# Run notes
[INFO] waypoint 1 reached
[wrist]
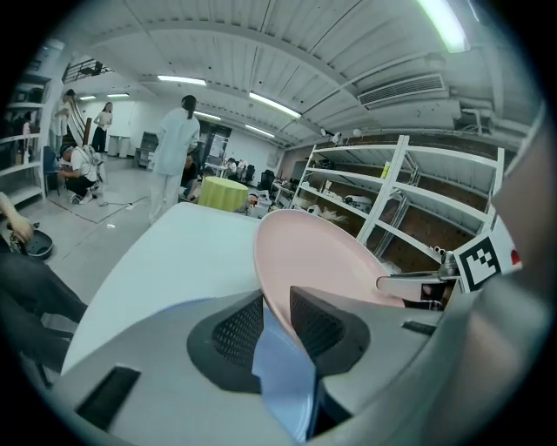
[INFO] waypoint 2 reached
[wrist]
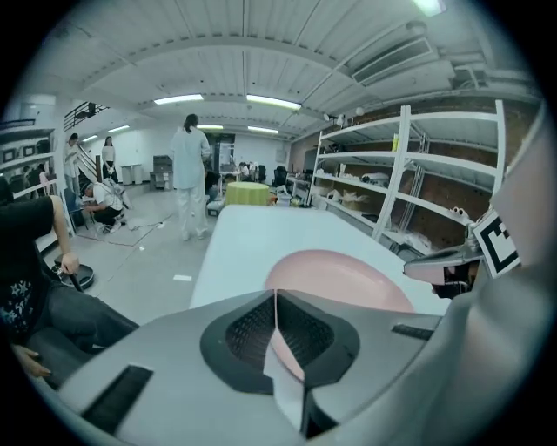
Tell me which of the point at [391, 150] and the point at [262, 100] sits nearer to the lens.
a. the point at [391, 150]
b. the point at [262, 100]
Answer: a.
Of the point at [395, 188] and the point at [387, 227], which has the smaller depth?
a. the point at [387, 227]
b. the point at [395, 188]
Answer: b.
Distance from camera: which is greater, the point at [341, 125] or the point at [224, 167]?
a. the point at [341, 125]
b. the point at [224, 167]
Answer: b.
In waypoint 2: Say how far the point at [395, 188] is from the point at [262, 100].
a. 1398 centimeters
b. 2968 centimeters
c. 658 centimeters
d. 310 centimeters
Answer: d.
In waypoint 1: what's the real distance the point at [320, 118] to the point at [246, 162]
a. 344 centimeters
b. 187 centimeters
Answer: a.
